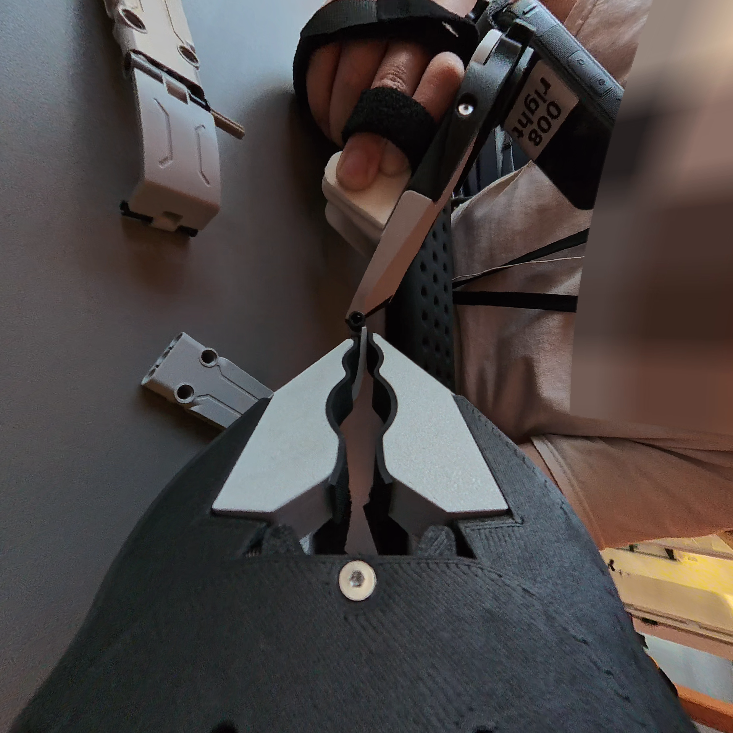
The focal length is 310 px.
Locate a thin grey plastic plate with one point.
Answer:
(358, 380)

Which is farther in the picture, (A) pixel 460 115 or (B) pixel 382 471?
(A) pixel 460 115

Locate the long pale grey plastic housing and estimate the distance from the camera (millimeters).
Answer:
(170, 131), 98 millimeters

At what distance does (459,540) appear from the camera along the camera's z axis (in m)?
0.06

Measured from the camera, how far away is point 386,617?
1.81 inches

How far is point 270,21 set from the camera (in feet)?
0.56

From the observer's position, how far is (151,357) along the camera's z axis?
0.362 ft

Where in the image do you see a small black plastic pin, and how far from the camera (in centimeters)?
[356, 318], 15.4 centimeters

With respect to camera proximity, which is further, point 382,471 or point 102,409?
point 102,409

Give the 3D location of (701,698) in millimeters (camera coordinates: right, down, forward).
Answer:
(3074, 3039, 2819)

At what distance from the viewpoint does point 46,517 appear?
8.6cm

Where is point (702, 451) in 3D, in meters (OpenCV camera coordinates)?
(0.273, 0.069, 0.250)

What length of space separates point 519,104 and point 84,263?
0.741ft

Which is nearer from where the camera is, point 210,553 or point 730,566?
point 210,553

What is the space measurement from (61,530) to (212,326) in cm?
7.9

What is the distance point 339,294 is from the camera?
199 millimetres

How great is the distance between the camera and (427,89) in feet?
0.45

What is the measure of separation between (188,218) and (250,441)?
8.6 centimetres

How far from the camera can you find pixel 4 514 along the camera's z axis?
3.15 inches

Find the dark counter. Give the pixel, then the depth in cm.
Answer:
[59,277], 9.3 cm

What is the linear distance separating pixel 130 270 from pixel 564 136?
221 millimetres
